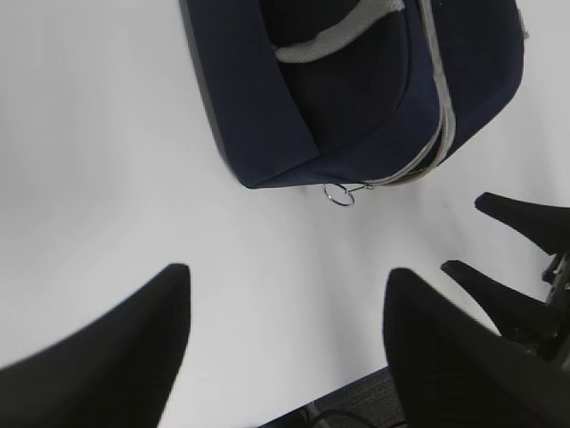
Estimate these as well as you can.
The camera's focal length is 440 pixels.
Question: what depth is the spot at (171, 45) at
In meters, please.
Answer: about 0.380 m

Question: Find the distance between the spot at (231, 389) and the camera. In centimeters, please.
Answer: about 36.5 cm

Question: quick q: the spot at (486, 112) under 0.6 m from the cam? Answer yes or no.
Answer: yes

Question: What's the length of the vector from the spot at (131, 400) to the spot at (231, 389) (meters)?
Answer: about 0.312 m

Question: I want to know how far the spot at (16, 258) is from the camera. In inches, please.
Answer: about 12.1 in

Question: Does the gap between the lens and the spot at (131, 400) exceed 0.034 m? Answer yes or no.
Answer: yes

